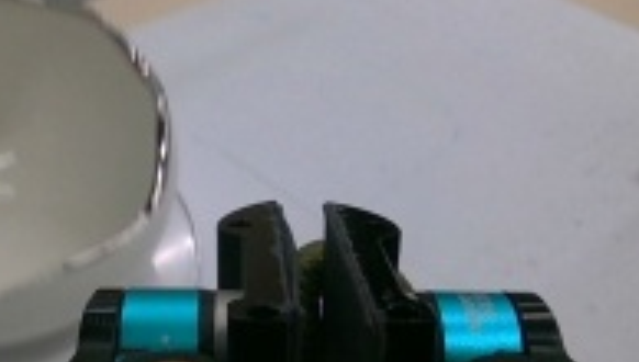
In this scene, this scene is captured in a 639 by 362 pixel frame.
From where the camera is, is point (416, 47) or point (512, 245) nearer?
point (512, 245)

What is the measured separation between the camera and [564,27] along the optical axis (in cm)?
53.4

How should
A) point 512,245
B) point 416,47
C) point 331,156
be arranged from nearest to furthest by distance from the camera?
point 512,245 → point 331,156 → point 416,47

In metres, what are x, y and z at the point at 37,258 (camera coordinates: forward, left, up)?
(0.263, 0.108, -0.030)

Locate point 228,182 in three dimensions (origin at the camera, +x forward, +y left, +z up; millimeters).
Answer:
(357, 46, -1)

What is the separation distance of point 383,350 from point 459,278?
0.853ft

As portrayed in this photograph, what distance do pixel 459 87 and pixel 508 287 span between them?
0.163m

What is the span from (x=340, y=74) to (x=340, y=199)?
114 mm

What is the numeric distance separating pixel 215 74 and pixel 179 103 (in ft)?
0.125

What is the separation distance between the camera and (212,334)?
8.1 centimetres

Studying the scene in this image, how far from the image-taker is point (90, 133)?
0.267 meters

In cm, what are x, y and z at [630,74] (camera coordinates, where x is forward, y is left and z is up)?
(49.4, -19.9, 6.8)

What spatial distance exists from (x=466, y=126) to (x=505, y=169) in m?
0.039

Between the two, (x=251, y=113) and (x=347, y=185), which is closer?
(x=347, y=185)

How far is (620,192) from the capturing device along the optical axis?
1.301ft

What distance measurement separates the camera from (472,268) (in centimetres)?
33.6

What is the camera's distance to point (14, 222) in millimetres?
270

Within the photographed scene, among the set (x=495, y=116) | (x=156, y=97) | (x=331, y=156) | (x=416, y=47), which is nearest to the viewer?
(x=156, y=97)

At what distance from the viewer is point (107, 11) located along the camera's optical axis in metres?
0.495

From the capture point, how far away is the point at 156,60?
429 millimetres

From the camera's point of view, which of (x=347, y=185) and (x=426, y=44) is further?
(x=426, y=44)

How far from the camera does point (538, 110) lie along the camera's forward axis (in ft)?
1.466

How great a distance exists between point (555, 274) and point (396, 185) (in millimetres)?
86
